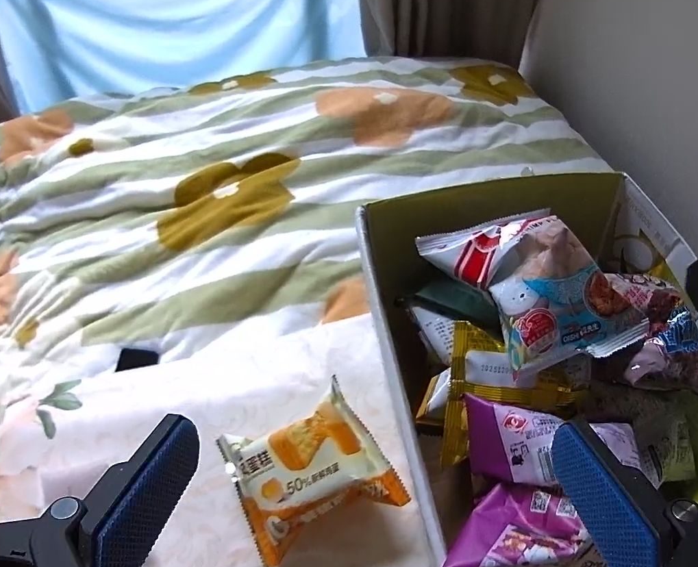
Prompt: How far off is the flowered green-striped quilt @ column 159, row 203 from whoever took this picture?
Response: 78.3 centimetres.

